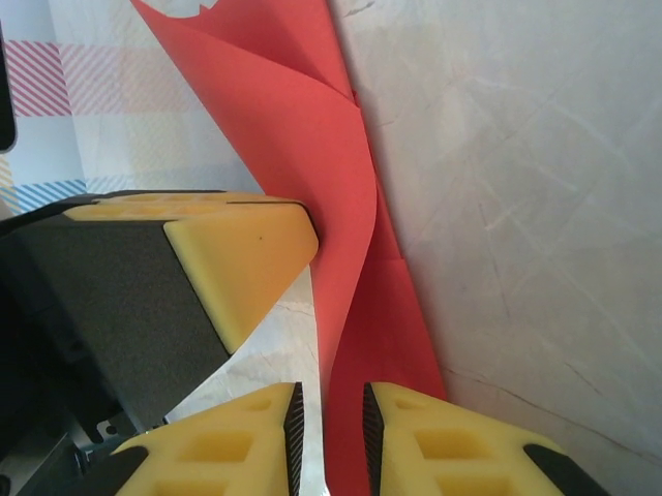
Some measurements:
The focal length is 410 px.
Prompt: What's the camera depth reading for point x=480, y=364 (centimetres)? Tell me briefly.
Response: Estimated at 8.5 centimetres.

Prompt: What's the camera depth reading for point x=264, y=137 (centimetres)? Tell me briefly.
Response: Estimated at 11.7 centimetres.

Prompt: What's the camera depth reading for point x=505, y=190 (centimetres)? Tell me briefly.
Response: Estimated at 7.2 centimetres.

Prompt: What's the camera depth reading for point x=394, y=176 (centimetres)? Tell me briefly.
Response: Estimated at 9.3 centimetres.

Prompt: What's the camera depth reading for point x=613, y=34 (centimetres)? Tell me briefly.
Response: Estimated at 5.5 centimetres.

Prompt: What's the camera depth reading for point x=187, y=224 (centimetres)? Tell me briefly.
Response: Estimated at 8.9 centimetres.

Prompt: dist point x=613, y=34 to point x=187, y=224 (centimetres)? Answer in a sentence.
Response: It's about 8.1 centimetres.

